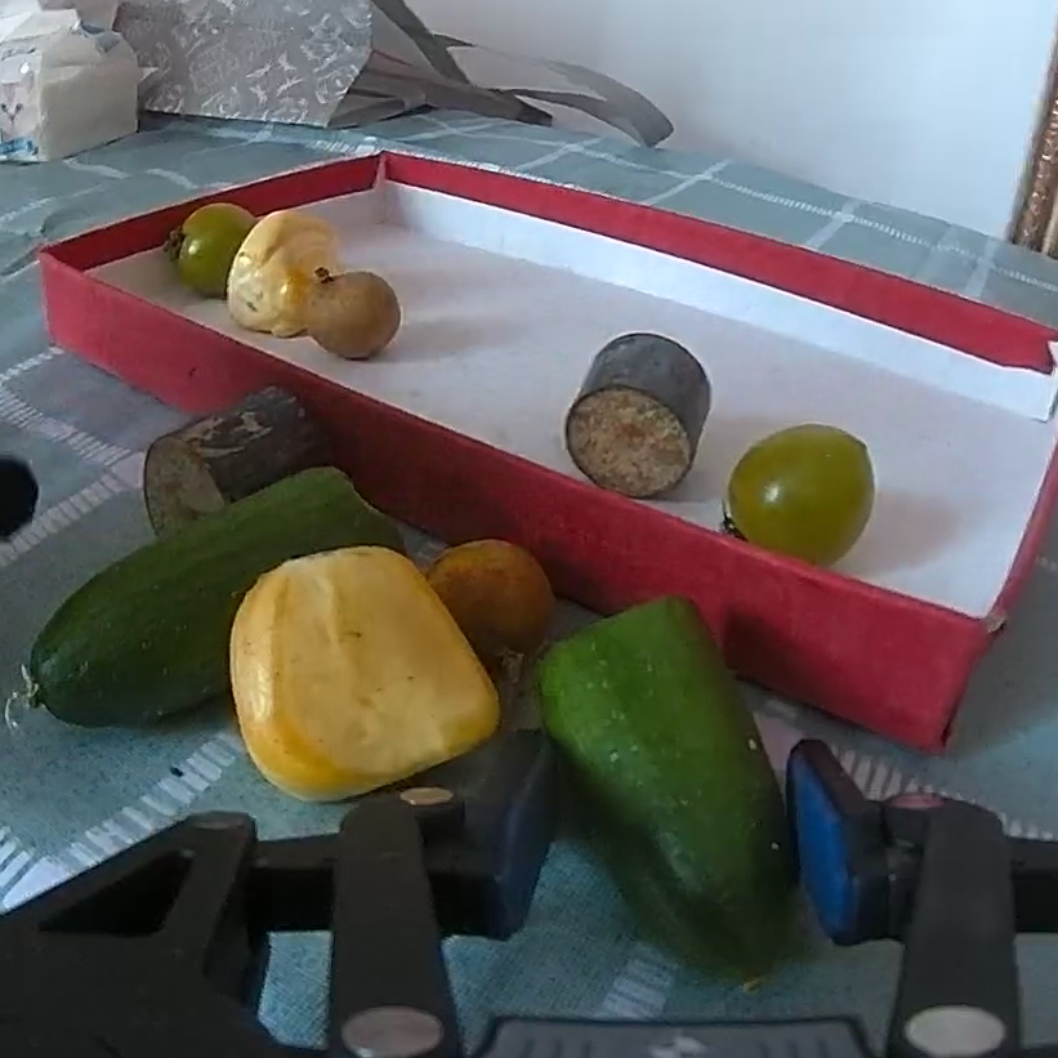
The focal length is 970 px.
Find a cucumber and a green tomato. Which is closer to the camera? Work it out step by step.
Cucumber: at (139, 646), depth ≈ 15.3 cm
Green tomato: at (799, 495), depth ≈ 21.7 cm
Comparison: 15.3 < 21.7
Closer to the camera: cucumber
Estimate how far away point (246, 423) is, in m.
0.20
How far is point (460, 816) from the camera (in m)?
0.10
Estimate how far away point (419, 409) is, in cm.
27.5
